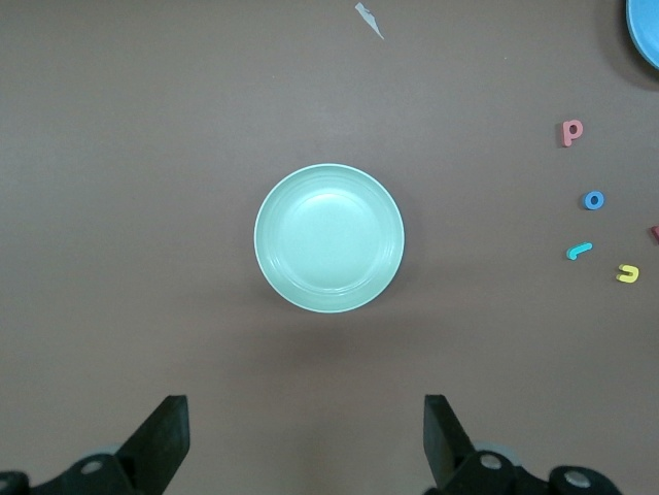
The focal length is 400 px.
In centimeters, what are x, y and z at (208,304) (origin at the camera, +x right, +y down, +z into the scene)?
(-17.6, 7.4, 56.5)

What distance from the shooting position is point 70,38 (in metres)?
0.512

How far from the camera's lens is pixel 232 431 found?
0.595m

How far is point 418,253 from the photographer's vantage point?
1.805 ft

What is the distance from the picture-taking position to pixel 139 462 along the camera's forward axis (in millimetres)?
114

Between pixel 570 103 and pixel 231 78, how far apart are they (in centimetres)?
44.5

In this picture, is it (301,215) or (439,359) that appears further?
(439,359)

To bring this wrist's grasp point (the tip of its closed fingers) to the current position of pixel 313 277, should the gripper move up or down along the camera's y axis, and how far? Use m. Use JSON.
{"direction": "up", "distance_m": 0.027}

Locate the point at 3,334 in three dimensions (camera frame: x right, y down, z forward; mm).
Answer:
(-479, 120, 576)

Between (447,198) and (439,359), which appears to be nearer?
(447,198)

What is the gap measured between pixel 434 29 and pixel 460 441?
0.525 meters

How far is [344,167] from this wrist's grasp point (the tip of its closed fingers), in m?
0.383

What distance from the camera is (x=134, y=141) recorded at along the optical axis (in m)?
0.531

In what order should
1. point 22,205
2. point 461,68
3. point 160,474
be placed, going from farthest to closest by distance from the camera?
point 22,205 → point 461,68 → point 160,474

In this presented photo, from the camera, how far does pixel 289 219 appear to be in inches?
21.23

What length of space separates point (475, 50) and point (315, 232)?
31.3 cm

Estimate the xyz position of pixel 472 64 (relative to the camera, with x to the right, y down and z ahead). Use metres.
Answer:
(0.180, -0.242, 0.511)

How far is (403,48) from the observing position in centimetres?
50.9

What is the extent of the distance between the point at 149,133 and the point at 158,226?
0.124m

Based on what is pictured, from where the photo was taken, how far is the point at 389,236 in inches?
20.97

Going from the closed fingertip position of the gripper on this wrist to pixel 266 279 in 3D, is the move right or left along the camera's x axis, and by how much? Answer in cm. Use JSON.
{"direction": "left", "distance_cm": 8.3}

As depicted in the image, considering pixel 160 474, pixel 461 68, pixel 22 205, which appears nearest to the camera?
pixel 160 474

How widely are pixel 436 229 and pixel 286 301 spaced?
230mm

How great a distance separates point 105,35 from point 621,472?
0.957 metres

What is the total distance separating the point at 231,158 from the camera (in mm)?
533

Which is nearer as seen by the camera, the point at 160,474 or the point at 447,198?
the point at 160,474

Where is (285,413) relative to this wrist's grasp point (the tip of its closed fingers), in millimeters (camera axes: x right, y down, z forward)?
(-59, 176, 425)
